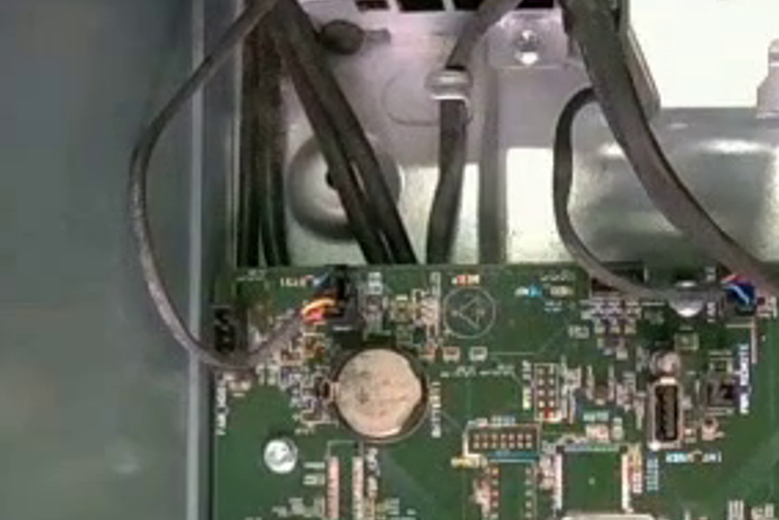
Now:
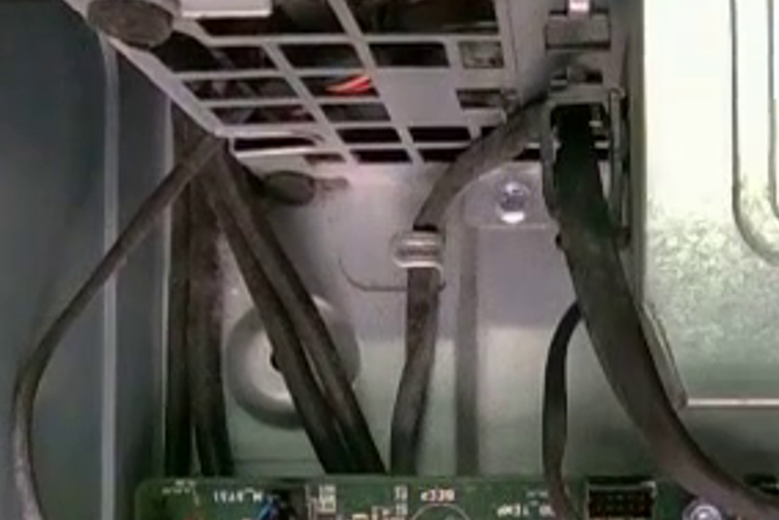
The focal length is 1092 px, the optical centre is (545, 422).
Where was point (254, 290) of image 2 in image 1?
[313, 117]
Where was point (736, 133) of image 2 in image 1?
out of view
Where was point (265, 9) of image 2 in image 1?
out of view
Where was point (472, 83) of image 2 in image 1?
out of view
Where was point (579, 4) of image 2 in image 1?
out of view
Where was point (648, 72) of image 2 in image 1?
out of view
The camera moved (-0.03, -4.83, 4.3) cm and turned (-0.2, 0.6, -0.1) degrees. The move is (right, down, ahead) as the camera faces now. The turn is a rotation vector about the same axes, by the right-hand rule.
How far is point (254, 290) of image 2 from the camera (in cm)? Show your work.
Same point in image 1: (313, 117)
Lens distortion: small
Corrected for the turn = (313, 117) rotated by (0.2, -0.6, 0.1) degrees = (301, 112)
Parallax in y = 112 - 290 = -178 px
Pixels from centre = 112 - 422 = -310 px
Depth = (focal length * move down - pixels from centre * move ahead) / parallax = (1092 * (-4.83) - (-310) * 4.3) / (-178) = (-5274.36 - (-1333)) / (-178) = -3941.36 / (-178) = 22.1 cm
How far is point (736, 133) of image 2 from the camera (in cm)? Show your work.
Same point in image 1: out of view, so can't triangulate
Depth ~ 12.9 cm
